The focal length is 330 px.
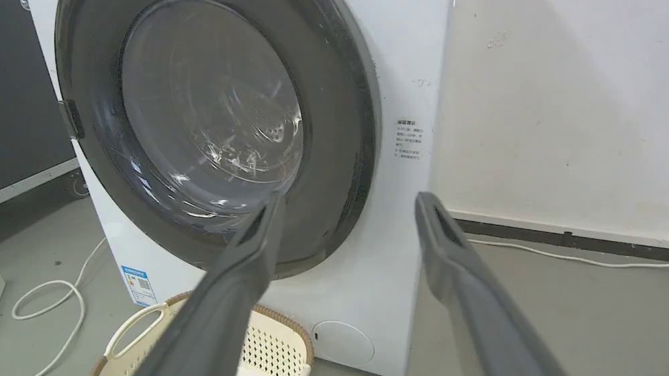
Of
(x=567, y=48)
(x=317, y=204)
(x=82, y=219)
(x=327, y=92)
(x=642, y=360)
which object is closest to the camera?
(x=327, y=92)

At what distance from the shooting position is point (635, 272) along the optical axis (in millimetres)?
814

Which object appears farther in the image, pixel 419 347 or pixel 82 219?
pixel 82 219

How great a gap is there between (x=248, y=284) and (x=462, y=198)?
0.963 metres

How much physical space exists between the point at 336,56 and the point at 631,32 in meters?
0.753

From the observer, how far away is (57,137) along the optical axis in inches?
43.45

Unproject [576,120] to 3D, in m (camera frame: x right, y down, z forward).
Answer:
(0.588, -0.164, 0.770)

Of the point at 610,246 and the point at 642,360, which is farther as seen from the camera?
the point at 610,246

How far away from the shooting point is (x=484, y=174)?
0.903 meters

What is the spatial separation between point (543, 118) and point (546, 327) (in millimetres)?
487

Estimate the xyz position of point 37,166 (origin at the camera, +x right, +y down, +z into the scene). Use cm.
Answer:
(-96.9, -6.9, 105.8)

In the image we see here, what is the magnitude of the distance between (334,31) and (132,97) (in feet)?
1.189

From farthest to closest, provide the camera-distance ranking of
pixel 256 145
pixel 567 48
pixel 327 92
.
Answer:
pixel 567 48, pixel 256 145, pixel 327 92

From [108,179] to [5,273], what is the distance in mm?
702

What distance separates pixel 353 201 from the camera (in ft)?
1.260

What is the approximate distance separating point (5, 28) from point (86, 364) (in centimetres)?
96.5

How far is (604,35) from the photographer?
0.684 metres

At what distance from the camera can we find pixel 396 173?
0.399 metres

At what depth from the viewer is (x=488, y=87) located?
2.649 ft

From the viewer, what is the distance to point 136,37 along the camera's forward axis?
1.487ft

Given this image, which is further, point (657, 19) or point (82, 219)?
point (82, 219)

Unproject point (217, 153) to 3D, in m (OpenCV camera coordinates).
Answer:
(-0.186, -0.055, 0.526)

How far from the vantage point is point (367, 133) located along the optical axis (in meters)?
0.340
